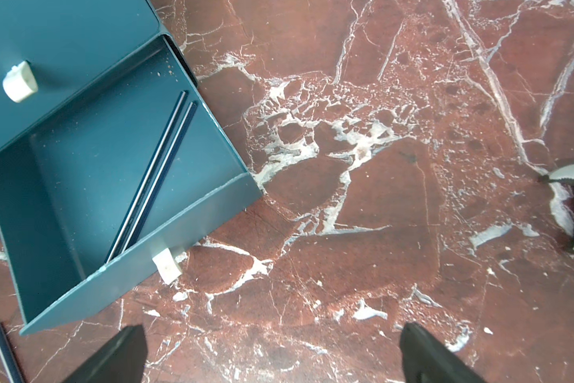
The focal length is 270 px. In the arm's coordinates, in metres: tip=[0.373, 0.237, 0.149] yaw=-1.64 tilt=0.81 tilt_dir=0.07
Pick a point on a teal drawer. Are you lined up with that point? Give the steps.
Teal drawer: at (62, 180)
Spot straight below the gripper: (294, 309)
Error right in the image ≈ -0.234 m
Error up in the image ≈ 0.110 m
Image right, in the arm's axes = (cos(yaw), sin(yaw)) = (cos(-1.64), sin(-1.64)) = (-0.069, -0.998)
Image up, in the arm's axes = (-sin(yaw), cos(yaw)) = (0.998, -0.069)
Move = error right * image right + error up * image up = -0.234 * (-0.069, -0.998) + 0.110 * (0.998, -0.069) = (0.126, 0.226) m
New position = tip + move = (0.373, 0.237) + (0.126, 0.226) = (0.499, 0.463) m
Distance to move = sqrt(0.126^2 + 0.226^2) = 0.259 m
Lined up (within 0.02 m)? 0.259 >= 0.02, so no
